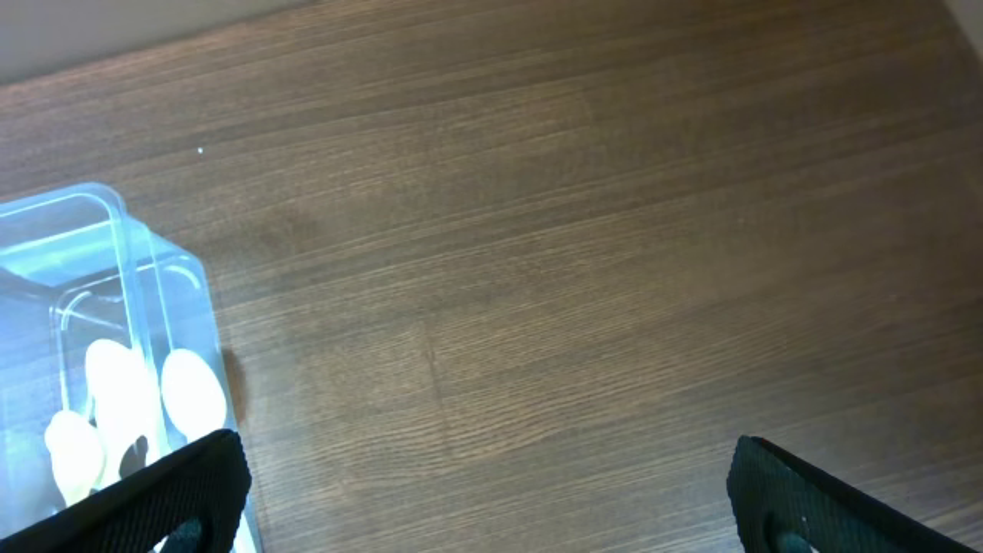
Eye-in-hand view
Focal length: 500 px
How far is the white spoon @ (72, 443) displaced sideways from the gripper fingers? Round it. -> 26 centimeters left
Along the viewing direction, how far away is the white spoon @ (72, 443)? Round it. -> approx. 31 centimeters
